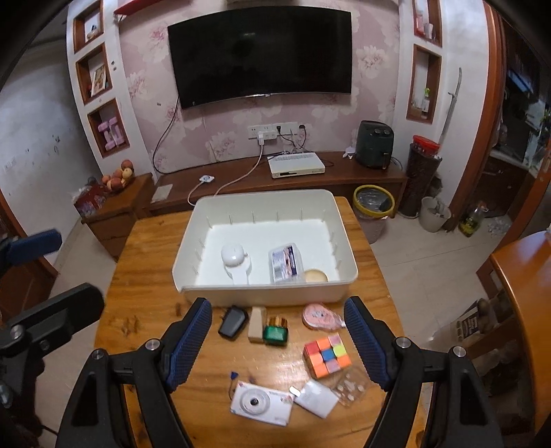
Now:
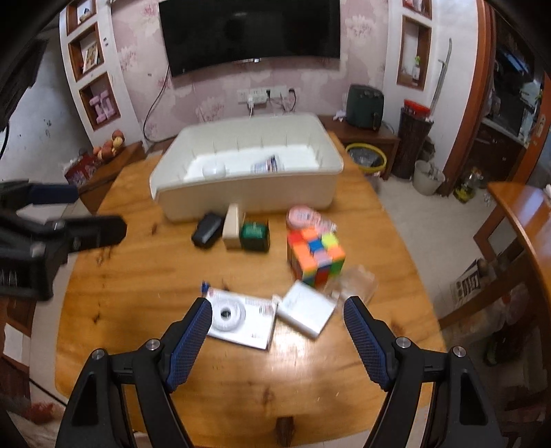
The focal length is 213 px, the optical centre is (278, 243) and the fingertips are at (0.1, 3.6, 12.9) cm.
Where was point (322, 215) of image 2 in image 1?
[334, 312]
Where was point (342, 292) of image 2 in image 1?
[345, 384]
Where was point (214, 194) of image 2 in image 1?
[238, 294]
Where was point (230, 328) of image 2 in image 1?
[258, 413]
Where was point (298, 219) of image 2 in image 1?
[313, 318]
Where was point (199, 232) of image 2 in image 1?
[225, 326]
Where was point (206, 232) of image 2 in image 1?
[232, 327]
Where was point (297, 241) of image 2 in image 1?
[313, 352]
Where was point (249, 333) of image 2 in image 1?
[272, 416]
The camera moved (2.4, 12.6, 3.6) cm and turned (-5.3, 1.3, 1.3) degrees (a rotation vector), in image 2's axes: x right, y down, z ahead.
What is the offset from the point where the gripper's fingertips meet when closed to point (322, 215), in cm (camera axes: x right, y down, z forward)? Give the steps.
In image 1: (334, 312)
Lens distortion: small
Corrected for the turn = (334, 312) rotated by (5.3, -1.3, -1.3) degrees = (329, 289)
Disparity in y = 289 - 215 = 74 px
Pixels from centre = 289 - 243 = 46 px
Depth = (focal length * move down - pixels from centre * move ahead) / disparity = (213 * 12.6 - 46 * 3.6) / 74 = (2683.8 - 165.6) / 74 = 2518.2 / 74 = 34.0 cm
Right of the camera = (x - centre x) * depth / focal length = (322 - 278) * 34.0 / 213 = 7.0 cm
Down from the camera = (y - centre y) * depth / focal length = (215 - 243) * 34.0 / 213 = -4.5 cm
From the fingertips = (right, down, depth) - fingertips = (7.0, -4.5, 34.0) - (0.1, 3.6, 12.9) = (6.9, -8.1, 21.1) cm
Would closing now pinch that exact spot? no
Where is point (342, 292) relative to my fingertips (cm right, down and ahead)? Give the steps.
In image 1: (345, 384)
Lens distortion: too large to triangulate
Depth ~ 24.3 cm
Right of the camera ~ 7.7 cm
Down from the camera ~ 5.9 cm
From the fingertips = (right, down, depth) - fingertips = (7.7, 5.9, 24.3) - (0.1, 3.6, 12.9) = (7.6, 2.3, 11.4) cm
Would closing now pinch that exact spot? no
